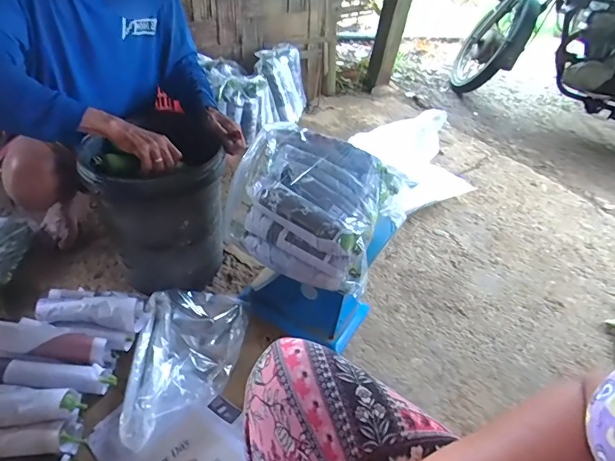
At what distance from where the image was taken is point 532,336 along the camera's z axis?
1082mm

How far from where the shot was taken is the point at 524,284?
1.230m

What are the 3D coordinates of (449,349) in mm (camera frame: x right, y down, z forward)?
(343, 288, 1018)

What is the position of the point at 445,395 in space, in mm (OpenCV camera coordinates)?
(302, 363, 924)

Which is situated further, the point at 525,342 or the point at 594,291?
the point at 594,291

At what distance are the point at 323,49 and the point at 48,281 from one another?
1546mm

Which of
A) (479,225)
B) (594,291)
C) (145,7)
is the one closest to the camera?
(145,7)

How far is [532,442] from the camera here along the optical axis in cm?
34.1

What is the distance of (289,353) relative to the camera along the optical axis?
15.17 inches

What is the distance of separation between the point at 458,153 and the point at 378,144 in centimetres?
46.3

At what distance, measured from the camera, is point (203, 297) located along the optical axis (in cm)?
103.3

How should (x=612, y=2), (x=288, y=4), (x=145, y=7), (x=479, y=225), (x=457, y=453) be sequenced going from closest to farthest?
(x=457, y=453), (x=145, y=7), (x=479, y=225), (x=288, y=4), (x=612, y=2)

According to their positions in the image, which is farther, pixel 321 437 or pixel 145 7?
pixel 145 7

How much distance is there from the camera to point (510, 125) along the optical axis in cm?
250.1

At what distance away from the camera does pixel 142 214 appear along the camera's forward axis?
866 mm

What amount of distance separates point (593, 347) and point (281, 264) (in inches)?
34.63

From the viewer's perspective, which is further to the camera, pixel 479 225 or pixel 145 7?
pixel 479 225

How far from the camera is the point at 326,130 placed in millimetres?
2043

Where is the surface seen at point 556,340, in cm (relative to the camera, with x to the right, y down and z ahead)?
(63.1, 28.1, 108.1)

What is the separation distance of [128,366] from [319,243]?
522 millimetres

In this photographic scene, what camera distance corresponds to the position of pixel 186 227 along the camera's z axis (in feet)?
3.049

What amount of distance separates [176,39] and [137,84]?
0.157m

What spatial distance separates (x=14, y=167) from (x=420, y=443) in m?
0.917
